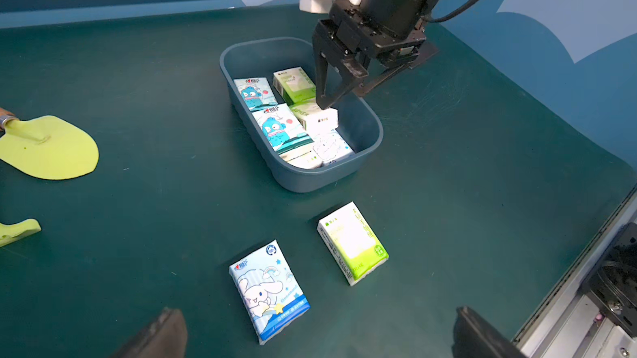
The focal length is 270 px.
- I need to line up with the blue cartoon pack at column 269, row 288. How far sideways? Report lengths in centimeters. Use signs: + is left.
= 4.7
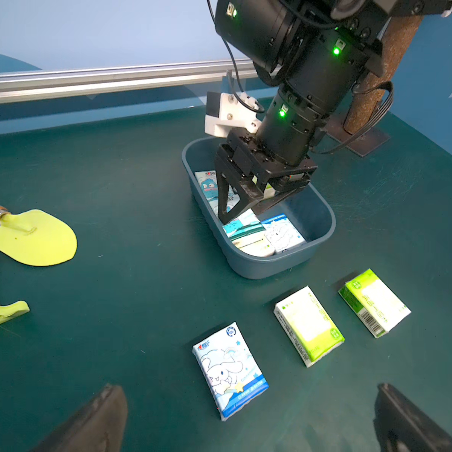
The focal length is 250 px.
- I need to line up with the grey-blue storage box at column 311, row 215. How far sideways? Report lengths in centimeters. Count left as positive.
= -9.4
